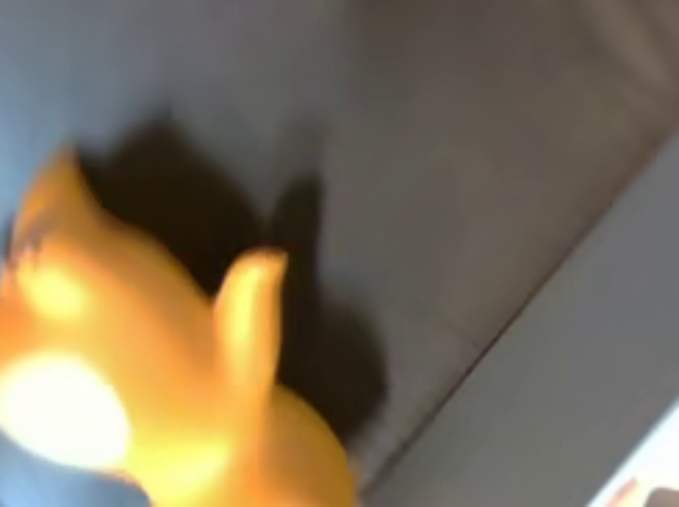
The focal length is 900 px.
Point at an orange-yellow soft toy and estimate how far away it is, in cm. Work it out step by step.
Pixel: (115, 369)
Edges: (101, 469), (283, 264)
Size in pixels = √((283 − 101)² + (469 − 264)²) = 274 px
True size ≈ 7.4 cm
Distance from the camera = focal length × true size / size in pixels = 900 × 7.4 / 274 = 24.3 cm
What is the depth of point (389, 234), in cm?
29.8
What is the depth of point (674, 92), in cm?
29.9
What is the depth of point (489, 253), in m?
0.305
